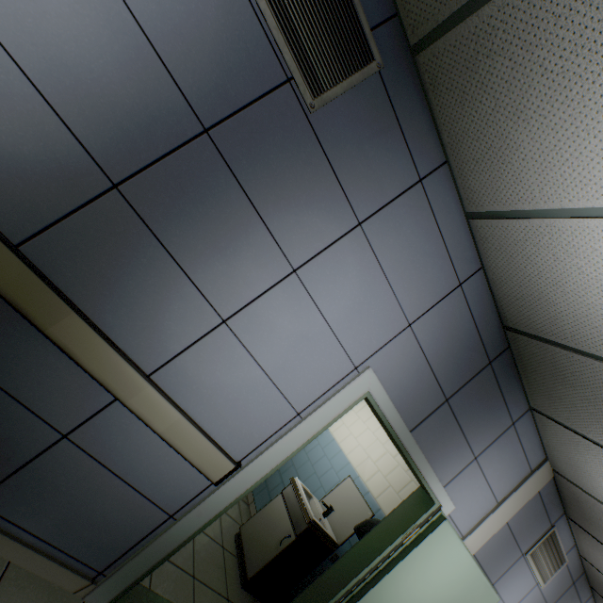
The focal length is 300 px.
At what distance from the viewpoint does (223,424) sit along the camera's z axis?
1.82 metres

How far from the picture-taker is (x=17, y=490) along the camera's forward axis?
5.01ft

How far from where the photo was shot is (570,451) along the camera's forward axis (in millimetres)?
2686

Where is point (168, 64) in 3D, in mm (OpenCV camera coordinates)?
(-583, -1035, 1317)

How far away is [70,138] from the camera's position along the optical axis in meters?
1.27

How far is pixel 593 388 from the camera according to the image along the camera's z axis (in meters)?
2.02

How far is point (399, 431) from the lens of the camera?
229 cm

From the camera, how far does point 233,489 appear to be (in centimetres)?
192

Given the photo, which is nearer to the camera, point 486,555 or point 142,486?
point 142,486

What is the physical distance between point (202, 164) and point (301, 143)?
526 mm

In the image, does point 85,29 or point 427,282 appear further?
point 427,282

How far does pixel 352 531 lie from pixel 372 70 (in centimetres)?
431

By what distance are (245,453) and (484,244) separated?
6.88ft

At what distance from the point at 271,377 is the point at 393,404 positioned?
0.97 m

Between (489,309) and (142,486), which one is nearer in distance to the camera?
(142,486)

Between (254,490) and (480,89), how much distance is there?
17.5ft

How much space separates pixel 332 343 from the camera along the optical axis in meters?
1.94

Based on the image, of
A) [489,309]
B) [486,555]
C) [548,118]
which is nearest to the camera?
[548,118]

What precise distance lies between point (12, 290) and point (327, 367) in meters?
1.63

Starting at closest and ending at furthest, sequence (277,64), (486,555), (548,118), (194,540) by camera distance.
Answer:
(548,118)
(277,64)
(194,540)
(486,555)

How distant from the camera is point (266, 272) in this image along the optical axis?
5.53 ft

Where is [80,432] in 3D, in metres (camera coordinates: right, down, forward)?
(-1.14, 0.68, 1.56)

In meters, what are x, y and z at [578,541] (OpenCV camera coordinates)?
(3.40, 2.94, 3.70)
